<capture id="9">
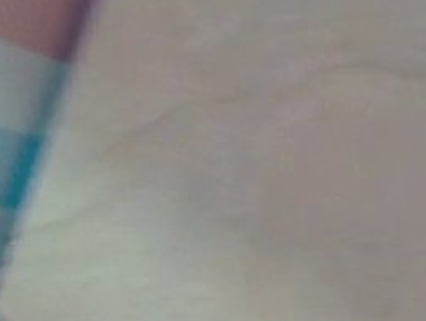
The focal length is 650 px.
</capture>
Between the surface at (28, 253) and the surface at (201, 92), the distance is 10.4 inches.
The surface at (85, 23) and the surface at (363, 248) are 19.0 inches apart.
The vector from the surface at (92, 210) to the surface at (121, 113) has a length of 3.5 inches.
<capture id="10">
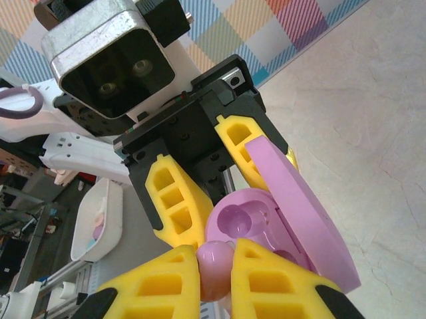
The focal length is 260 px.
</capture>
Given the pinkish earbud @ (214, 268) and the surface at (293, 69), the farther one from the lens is the surface at (293, 69).
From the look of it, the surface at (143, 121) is 6.2 inches from the camera.
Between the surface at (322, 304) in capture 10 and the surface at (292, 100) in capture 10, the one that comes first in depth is the surface at (322, 304) in capture 10.
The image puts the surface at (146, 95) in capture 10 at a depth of 5.0 inches.
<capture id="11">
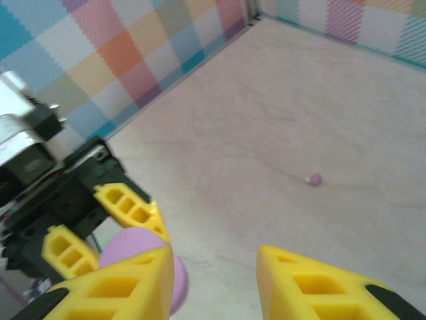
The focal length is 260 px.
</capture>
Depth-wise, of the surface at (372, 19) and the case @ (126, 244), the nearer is the case @ (126, 244).
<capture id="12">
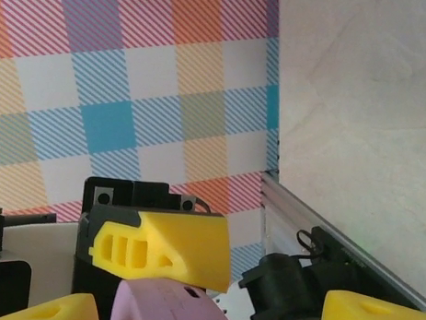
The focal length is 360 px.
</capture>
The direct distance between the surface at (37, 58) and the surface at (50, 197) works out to 9.6 inches.
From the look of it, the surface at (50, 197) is 25.7 inches from the camera.
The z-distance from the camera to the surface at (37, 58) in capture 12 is 22.9 inches.
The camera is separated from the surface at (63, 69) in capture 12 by 23.5 inches.
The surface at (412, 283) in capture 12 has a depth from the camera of 15.3 inches.
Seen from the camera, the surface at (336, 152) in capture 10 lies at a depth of 16.3 inches.
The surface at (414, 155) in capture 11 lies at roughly 17.1 inches from the camera.
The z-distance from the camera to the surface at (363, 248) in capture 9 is 14.8 inches.
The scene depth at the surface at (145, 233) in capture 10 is 25.7 inches.
